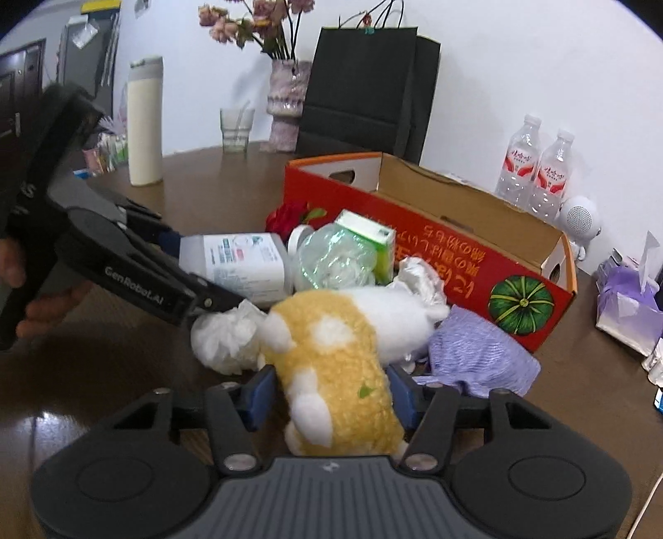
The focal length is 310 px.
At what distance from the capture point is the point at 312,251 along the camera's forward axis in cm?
21.6

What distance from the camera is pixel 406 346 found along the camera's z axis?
17.2cm

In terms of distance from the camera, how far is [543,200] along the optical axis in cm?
41.9

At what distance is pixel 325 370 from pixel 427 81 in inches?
23.44

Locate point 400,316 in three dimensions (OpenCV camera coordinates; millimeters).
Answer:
(39, 10, 174)

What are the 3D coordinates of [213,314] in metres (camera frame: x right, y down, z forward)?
(-0.071, 0.010, 0.175)

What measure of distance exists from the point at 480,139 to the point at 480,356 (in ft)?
1.68

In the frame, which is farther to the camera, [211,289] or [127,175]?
[127,175]

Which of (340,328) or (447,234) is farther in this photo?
(447,234)

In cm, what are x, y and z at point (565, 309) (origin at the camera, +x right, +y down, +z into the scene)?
(19.4, 0.9, 20.3)

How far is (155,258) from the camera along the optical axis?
0.14 m

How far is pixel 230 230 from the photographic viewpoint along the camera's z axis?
0.34 metres

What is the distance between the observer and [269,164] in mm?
578

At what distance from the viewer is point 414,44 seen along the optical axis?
1.257ft

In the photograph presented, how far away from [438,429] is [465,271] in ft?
0.69

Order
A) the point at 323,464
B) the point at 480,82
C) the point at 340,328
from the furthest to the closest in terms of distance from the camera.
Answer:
the point at 480,82, the point at 340,328, the point at 323,464

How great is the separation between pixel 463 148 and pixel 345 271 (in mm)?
491

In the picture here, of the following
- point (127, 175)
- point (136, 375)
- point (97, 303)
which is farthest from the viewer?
point (127, 175)

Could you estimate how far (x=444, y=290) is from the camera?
0.897ft

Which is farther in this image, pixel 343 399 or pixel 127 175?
pixel 127 175

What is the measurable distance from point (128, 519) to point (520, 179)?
0.59 metres

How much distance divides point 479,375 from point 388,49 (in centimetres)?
56.1

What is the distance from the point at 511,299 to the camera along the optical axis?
0.23m
